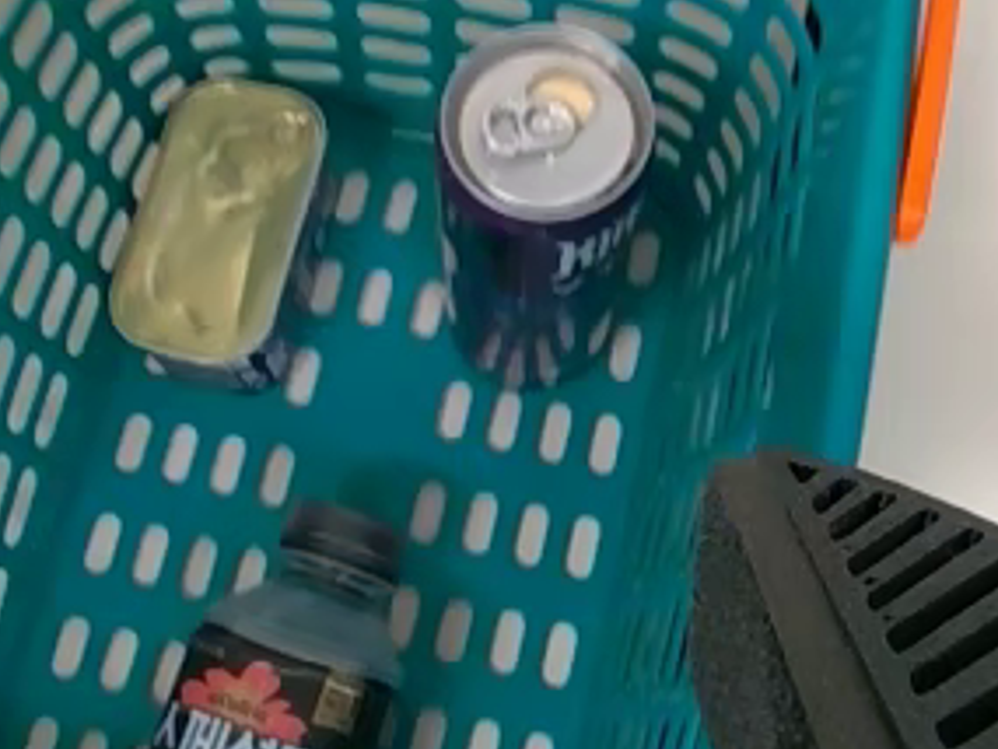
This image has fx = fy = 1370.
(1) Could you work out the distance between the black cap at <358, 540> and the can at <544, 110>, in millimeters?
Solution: 147 millimeters.
